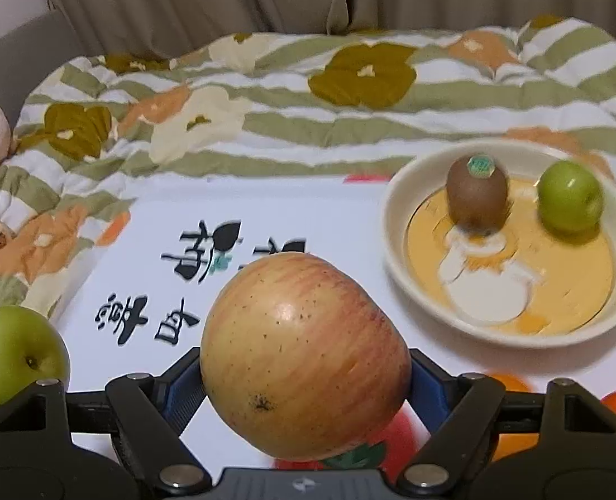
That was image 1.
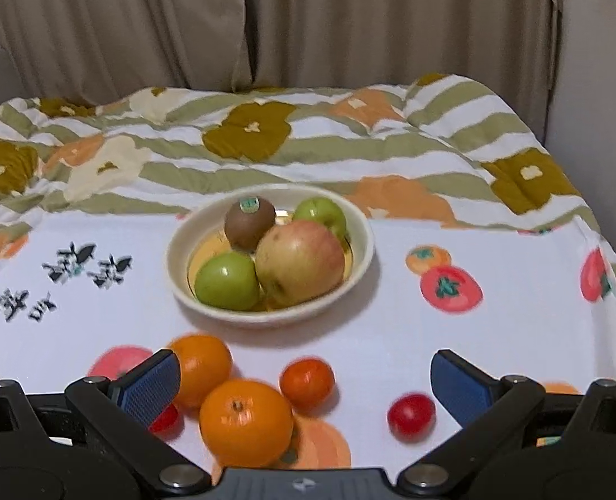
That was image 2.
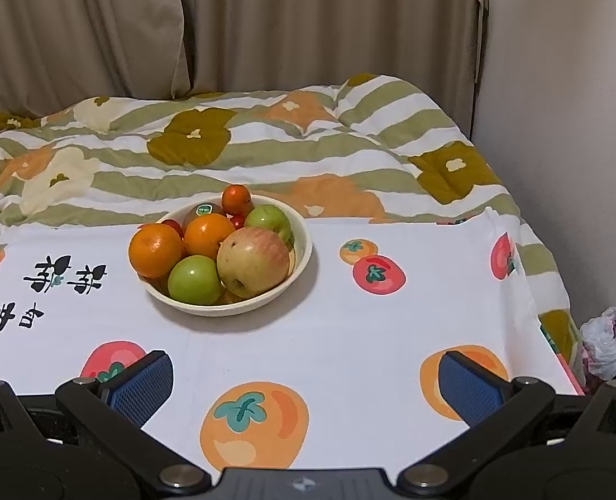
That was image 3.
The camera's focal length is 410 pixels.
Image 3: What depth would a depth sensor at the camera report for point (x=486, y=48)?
Roughly 1.239 metres.
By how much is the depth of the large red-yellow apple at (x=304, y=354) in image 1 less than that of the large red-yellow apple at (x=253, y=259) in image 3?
0.286 metres.
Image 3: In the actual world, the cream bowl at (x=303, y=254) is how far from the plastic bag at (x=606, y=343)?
Roughly 0.674 metres.
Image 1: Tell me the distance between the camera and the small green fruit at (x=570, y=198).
Roughly 0.245 metres.
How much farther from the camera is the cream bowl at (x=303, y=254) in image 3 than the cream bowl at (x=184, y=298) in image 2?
0.114 metres.
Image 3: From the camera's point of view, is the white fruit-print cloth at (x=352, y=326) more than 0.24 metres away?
Yep.
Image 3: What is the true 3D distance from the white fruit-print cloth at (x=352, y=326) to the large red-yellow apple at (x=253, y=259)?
Roughly 0.119 metres.
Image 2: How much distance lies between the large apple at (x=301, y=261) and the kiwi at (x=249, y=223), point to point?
Roughly 0.115 metres.
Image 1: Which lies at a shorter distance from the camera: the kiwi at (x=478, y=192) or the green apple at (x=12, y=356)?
The green apple.
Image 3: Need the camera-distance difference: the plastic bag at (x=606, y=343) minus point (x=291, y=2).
Roughly -0.565 metres.
